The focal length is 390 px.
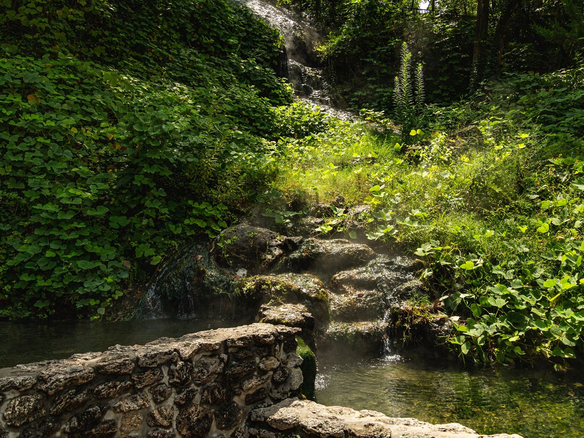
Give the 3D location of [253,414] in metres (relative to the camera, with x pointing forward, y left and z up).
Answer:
(2.85, 0.28, -1.44)

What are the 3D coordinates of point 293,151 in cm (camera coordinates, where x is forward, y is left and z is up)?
(790, -3, 139)

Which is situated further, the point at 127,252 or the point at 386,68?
the point at 386,68

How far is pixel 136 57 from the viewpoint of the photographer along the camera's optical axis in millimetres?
8954

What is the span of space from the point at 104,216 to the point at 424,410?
491cm

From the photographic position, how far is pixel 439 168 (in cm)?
655

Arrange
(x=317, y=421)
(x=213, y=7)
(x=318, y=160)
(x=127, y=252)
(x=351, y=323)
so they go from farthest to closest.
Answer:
(x=213, y=7) > (x=318, y=160) > (x=127, y=252) > (x=351, y=323) > (x=317, y=421)

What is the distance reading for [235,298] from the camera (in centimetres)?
502

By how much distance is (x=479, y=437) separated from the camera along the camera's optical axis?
2.14 m

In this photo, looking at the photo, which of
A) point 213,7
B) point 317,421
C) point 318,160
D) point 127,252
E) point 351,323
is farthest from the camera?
point 213,7

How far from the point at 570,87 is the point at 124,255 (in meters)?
9.09

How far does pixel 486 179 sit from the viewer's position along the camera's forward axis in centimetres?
591

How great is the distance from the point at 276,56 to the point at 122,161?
24.8 feet

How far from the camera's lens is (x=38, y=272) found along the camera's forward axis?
5.21 m

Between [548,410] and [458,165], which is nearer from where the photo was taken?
[548,410]

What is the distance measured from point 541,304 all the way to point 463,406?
1585 mm

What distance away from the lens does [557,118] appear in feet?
22.9

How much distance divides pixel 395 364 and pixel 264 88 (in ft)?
28.8

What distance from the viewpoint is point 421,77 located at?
11.3 m

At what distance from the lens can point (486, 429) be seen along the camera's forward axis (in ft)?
9.44

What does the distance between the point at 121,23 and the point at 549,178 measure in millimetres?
9419

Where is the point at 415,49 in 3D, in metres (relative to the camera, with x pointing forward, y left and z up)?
(12.70, -4.12, 5.65)

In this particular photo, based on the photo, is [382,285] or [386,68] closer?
[382,285]
